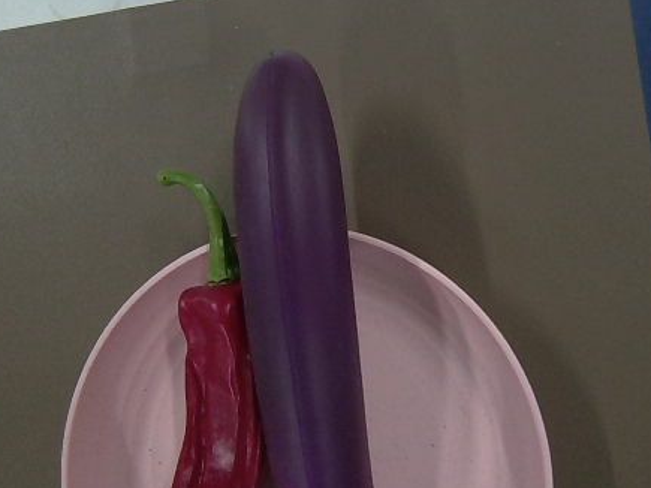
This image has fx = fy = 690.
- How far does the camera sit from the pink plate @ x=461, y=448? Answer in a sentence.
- The pink plate @ x=461, y=448 sits 28.9 cm from the camera.
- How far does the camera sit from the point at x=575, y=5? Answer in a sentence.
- The point at x=575, y=5 sits 28.9 cm from the camera.
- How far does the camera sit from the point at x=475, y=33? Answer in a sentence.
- The point at x=475, y=33 sits 30.0 cm from the camera.
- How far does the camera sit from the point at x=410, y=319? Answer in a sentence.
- The point at x=410, y=319 sits 29.6 cm from the camera.
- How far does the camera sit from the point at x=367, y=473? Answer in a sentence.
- The point at x=367, y=473 sits 26.5 cm from the camera.
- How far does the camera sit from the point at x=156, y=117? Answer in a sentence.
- The point at x=156, y=117 sits 33.7 cm from the camera.
